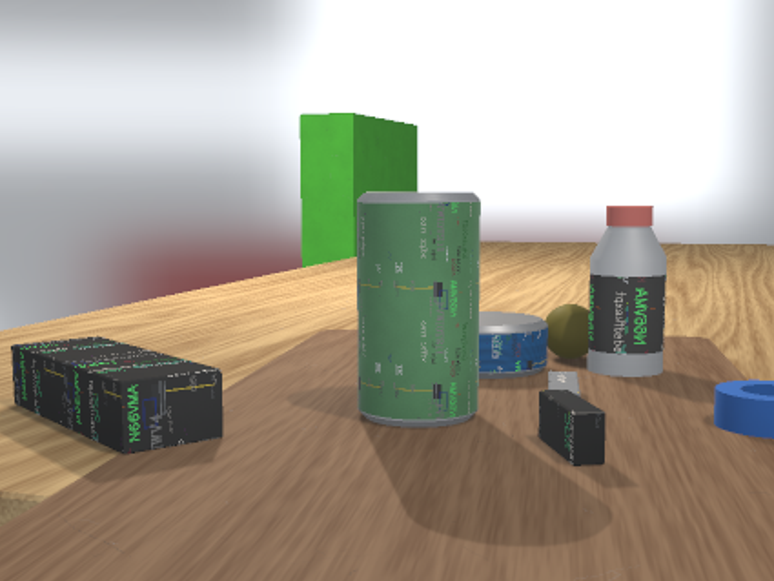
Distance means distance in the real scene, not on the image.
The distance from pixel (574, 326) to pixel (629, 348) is 2.4 inches.
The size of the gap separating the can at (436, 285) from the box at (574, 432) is 1.8 inches.
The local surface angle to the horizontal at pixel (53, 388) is 90°.
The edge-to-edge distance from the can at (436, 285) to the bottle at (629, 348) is 5.6 inches.
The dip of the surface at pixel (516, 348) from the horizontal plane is 90°.
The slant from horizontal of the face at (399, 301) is 90°.
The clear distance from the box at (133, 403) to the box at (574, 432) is 6.2 inches.
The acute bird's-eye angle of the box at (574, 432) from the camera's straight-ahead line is 9°.
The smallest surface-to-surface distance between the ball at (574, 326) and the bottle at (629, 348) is 0.4 inches.
